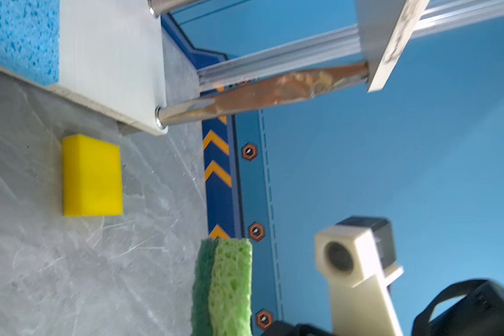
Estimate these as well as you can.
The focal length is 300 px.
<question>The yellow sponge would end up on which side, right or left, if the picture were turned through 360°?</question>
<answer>Left.</answer>
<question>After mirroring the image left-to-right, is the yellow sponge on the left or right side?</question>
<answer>Right.</answer>
